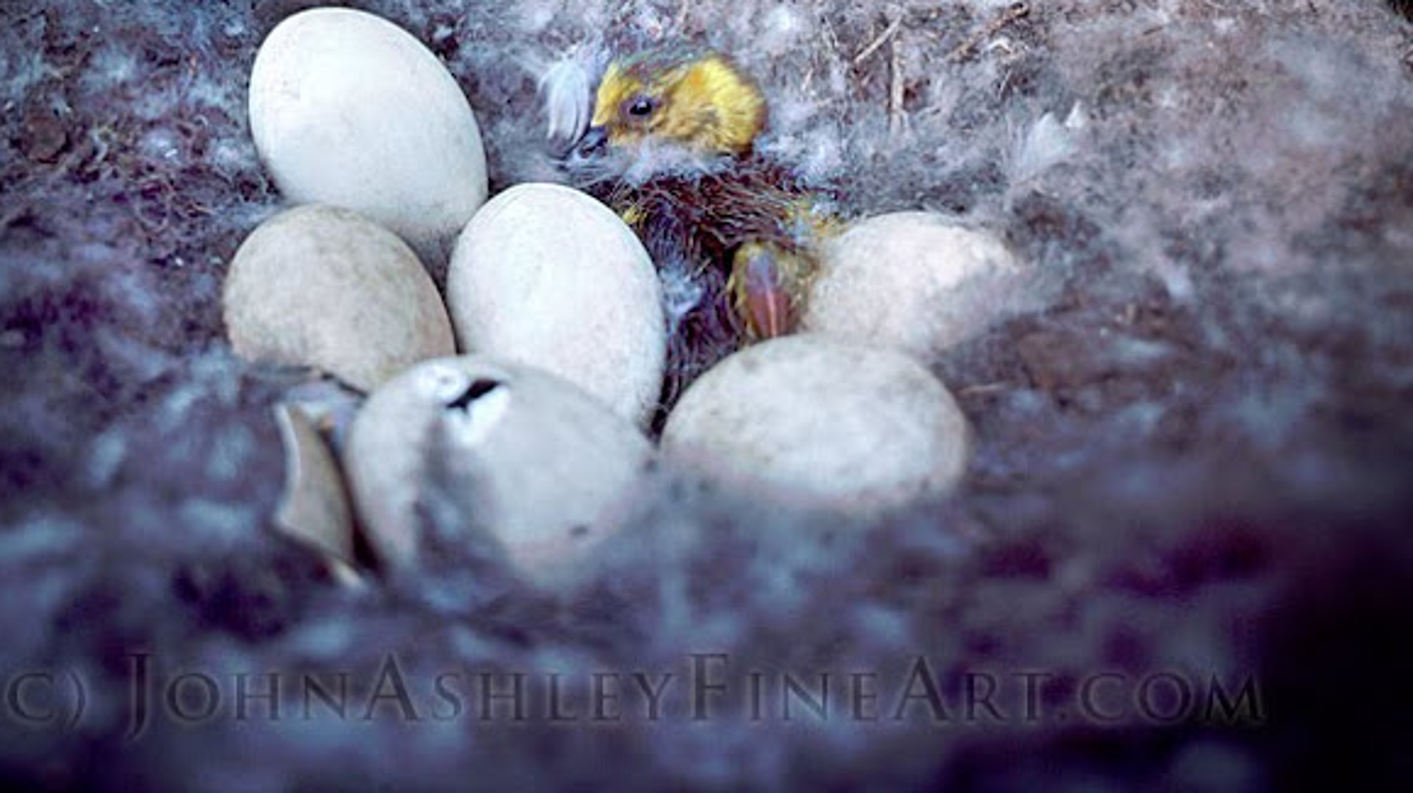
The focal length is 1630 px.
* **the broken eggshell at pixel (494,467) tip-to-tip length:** 8 centimeters
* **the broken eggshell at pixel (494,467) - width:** 5 centimeters
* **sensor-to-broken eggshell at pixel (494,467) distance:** 43 centimeters
